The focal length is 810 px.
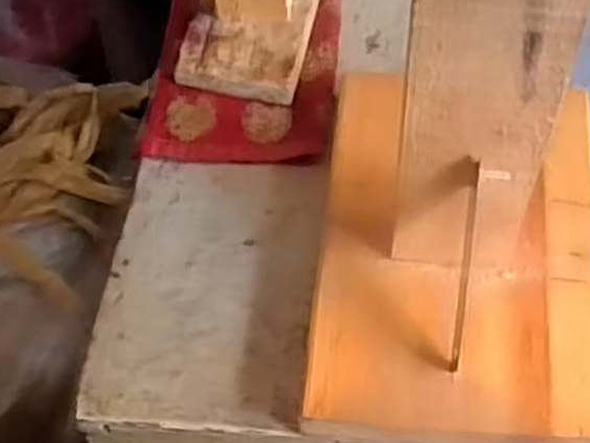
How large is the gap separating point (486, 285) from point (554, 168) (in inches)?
3.17

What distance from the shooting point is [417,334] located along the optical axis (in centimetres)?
37.8

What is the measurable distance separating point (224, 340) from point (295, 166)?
115 mm

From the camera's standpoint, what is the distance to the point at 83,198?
724mm

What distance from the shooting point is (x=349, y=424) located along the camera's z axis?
36.6cm

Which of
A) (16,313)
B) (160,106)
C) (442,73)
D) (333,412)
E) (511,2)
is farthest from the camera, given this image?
(16,313)

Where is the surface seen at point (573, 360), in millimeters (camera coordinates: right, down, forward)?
(130, 65, 372)

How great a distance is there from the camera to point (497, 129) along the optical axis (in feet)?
1.035

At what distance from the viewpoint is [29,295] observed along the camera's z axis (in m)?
0.670

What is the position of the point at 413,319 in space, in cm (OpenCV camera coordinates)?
(5.6, 4.7, 38.2)

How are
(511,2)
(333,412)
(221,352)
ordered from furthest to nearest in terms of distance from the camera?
(221,352) > (333,412) > (511,2)

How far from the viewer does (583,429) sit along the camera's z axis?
0.352m

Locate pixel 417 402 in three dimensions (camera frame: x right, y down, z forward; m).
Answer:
(0.056, 0.083, 0.364)

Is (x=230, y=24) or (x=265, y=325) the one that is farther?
(x=230, y=24)

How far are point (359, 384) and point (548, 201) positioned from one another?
14.3 cm

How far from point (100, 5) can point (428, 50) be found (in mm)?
687

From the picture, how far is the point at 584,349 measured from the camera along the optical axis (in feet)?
1.229

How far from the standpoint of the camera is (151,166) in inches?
18.84

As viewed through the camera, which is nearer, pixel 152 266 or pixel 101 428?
pixel 101 428

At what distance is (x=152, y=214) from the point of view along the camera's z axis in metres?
0.458

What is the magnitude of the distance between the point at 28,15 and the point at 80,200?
14.73 inches

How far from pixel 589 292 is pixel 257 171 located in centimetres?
19.5

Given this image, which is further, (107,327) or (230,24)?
(230,24)
